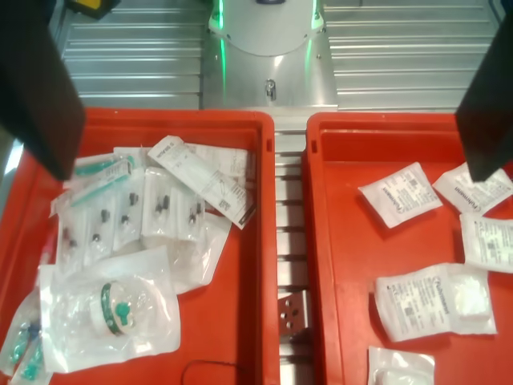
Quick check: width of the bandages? around 8.2 centimeters
